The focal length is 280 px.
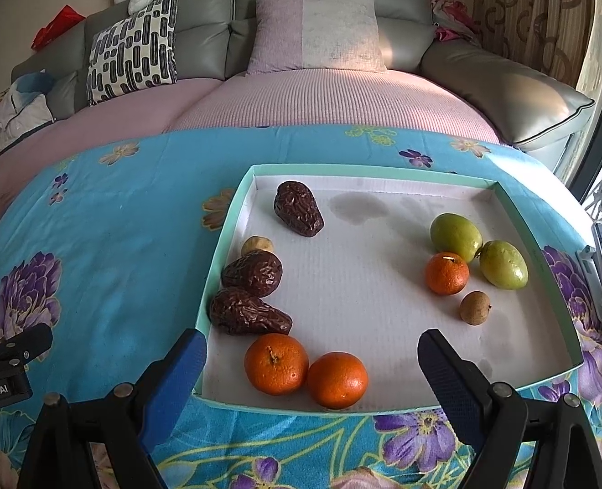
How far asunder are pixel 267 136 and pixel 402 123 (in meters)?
0.251

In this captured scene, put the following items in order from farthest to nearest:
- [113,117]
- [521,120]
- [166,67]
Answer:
[166,67] > [113,117] > [521,120]

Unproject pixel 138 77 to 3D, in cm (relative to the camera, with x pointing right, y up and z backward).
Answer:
(-54.5, 56.2, -69.3)

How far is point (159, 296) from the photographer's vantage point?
8.34 inches

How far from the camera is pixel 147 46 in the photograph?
661 millimetres

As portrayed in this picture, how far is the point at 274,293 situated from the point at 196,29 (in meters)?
1.085

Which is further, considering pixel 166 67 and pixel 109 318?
pixel 166 67

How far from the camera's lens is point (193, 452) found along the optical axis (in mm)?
131

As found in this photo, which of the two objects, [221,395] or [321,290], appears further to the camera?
[321,290]

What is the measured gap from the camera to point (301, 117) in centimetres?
46.4

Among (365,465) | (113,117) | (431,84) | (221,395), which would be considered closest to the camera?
(365,465)

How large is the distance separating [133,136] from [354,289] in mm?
579

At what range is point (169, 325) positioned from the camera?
0.194 metres

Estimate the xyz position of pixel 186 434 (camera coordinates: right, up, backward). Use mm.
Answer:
(-75, -121, -139)

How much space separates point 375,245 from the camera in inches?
9.42

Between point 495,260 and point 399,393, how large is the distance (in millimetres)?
131

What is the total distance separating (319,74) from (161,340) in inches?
27.41

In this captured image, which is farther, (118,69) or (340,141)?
(118,69)

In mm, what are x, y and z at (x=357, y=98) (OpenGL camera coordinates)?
(110, 293, -498)

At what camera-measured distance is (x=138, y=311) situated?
0.202 m

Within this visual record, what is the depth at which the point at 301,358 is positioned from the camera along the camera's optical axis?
15.2cm

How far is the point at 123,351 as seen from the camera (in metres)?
0.177

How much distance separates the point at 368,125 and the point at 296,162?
196mm
